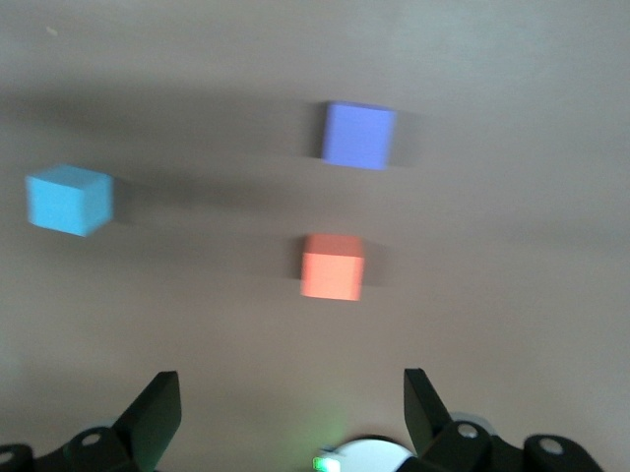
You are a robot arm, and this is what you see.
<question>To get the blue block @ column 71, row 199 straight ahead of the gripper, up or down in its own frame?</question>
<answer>up</answer>
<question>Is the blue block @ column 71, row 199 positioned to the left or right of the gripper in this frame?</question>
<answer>left</answer>
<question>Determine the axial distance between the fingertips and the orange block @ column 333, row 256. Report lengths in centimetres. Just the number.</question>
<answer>28.0</answer>
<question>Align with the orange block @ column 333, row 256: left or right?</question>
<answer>right</answer>
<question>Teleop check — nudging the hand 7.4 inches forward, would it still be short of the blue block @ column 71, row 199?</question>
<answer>Yes</answer>
